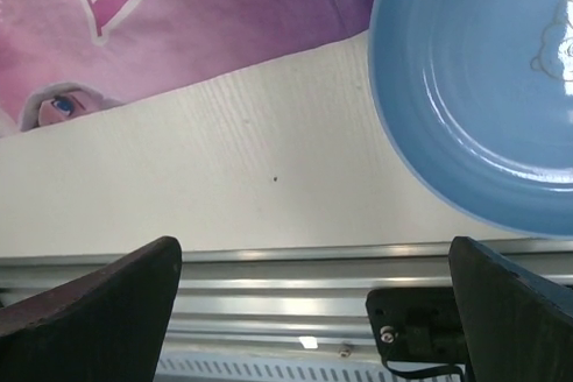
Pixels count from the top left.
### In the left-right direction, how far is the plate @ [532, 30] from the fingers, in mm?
It comes to 105 millimetres right.

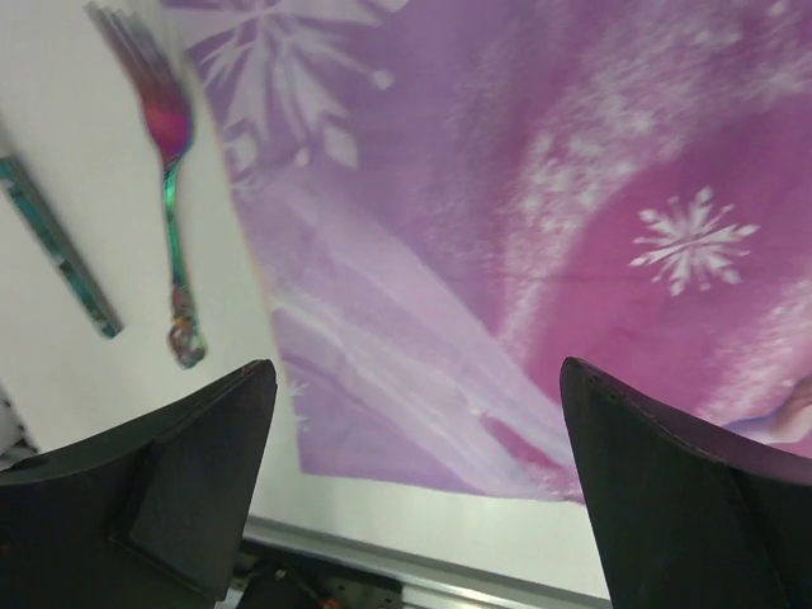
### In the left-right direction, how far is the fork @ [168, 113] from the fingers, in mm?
It comes to 117 millimetres left.

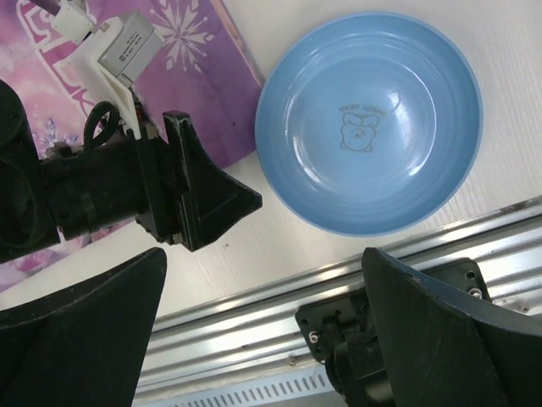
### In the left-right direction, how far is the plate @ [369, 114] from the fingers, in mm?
It comes to 98 millimetres right.

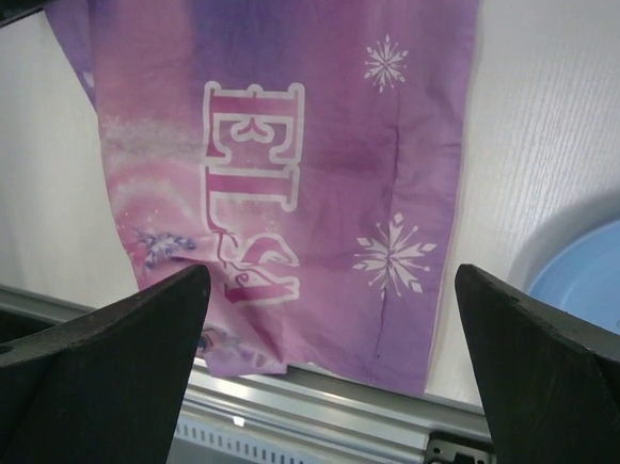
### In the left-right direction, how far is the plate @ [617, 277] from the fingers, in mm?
It comes to 205 millimetres right.

